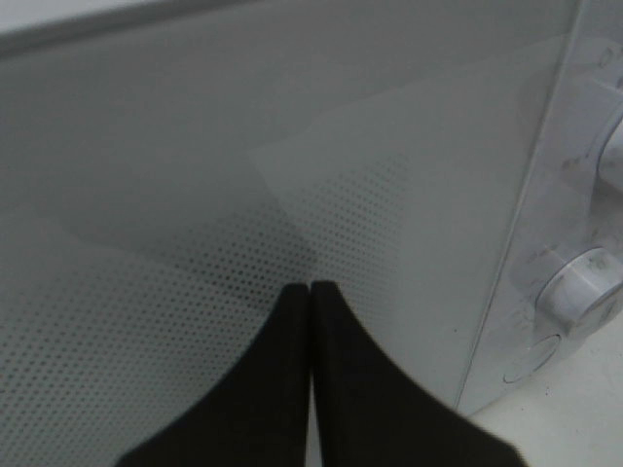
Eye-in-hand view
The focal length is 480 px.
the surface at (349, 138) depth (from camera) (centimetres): 10.8
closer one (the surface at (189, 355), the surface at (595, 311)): surface at (189, 355)
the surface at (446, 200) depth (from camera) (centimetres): 13.9
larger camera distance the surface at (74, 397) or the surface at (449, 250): surface at (449, 250)
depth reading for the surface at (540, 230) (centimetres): 17.3
